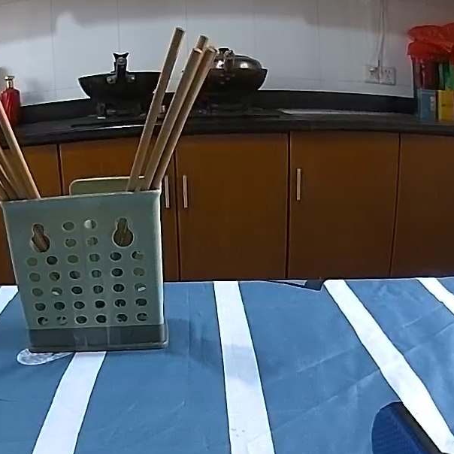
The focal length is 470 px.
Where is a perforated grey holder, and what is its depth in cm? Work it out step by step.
Pixel: (88, 286)
Opposite edges: (79, 179), (88, 349)
Apparent span = √((88 - 79)² + (349 - 179)²) = 170 px
True span ≈ 15.6 cm
Depth = focal length · true span / apparent span = 470 · 15.6 / 170 = 43.1 cm
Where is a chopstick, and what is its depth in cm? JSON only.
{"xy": [154, 113], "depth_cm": 31.7}
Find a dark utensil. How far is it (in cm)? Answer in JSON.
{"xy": [121, 89], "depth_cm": 155.9}
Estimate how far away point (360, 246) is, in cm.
161.0
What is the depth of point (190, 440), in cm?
30.0
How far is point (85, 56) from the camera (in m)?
1.85
